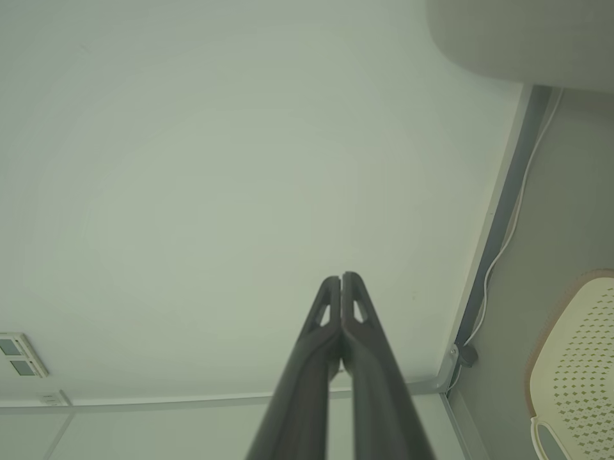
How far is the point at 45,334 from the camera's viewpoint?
888 millimetres

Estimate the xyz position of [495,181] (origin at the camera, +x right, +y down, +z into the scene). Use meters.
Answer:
(0.469, -0.123, 0.747)

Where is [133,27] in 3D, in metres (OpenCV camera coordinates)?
(-0.305, -0.357, 0.593)

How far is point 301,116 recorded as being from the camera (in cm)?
67.2

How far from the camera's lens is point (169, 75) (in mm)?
629

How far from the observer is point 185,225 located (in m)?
0.767

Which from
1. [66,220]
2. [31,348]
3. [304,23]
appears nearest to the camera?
[304,23]

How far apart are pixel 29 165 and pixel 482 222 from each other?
1.050 metres

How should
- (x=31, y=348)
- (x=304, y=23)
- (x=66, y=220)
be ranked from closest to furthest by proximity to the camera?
(x=304, y=23), (x=66, y=220), (x=31, y=348)

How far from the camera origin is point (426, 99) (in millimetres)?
667

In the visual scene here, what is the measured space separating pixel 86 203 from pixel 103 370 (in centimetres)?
54.8

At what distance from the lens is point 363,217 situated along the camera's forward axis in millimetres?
778

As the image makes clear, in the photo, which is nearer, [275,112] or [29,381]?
[275,112]

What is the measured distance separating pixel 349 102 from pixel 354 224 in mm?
279

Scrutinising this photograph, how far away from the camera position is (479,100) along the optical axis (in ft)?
2.201

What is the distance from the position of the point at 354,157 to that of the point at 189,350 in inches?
28.62

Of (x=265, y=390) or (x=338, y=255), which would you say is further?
(x=265, y=390)

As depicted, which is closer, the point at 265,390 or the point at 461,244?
the point at 461,244

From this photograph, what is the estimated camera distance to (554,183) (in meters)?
0.630

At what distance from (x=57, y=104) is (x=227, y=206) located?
1.184 feet

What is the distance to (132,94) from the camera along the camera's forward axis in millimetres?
640

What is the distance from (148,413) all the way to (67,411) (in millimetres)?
262

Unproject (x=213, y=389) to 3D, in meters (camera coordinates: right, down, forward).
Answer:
(-0.306, 0.519, 1.012)
